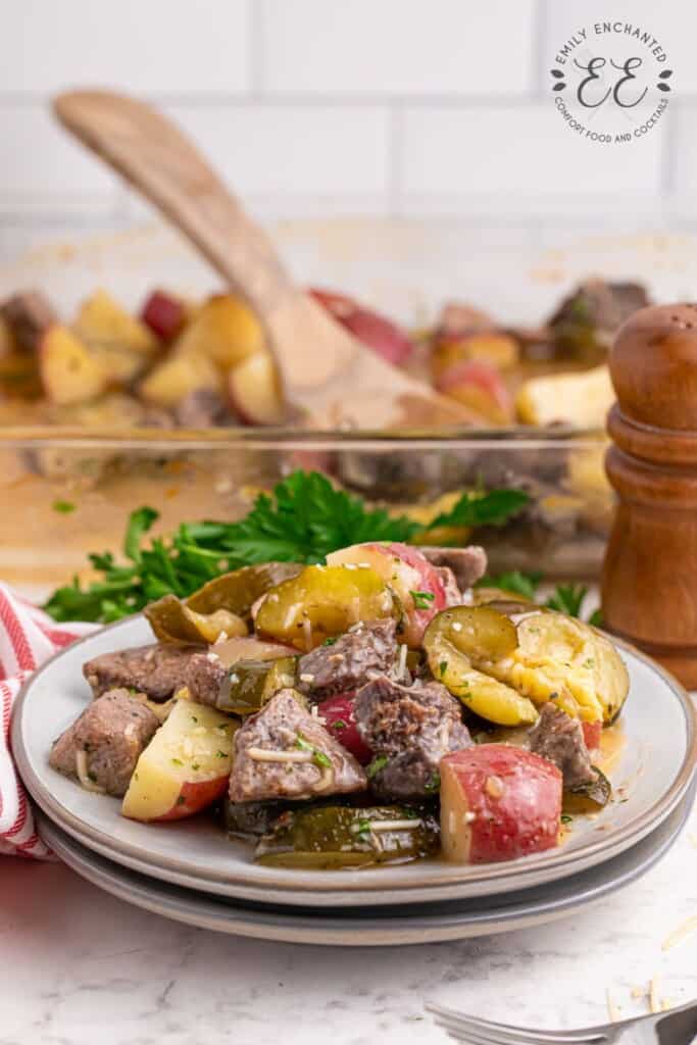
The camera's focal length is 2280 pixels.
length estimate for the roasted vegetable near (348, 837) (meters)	0.050
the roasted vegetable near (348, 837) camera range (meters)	0.635
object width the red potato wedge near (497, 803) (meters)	0.034
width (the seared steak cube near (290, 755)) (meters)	0.037
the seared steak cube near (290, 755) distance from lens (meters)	0.635
